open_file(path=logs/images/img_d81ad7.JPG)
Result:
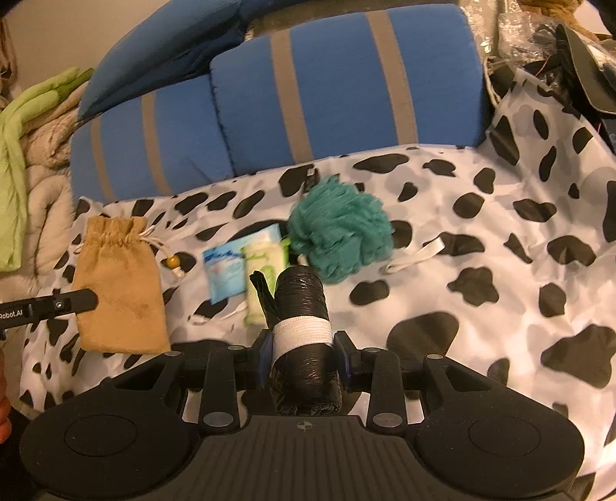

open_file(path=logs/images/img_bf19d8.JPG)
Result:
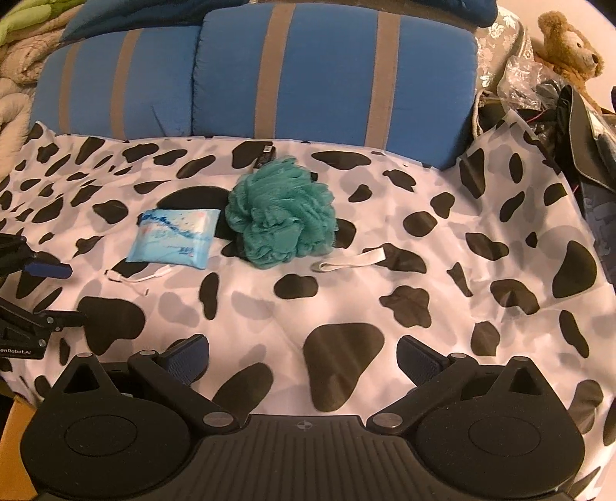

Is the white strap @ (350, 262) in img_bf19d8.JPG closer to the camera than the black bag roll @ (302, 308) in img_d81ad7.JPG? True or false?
false
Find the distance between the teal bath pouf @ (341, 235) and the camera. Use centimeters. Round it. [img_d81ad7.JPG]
about 32 cm
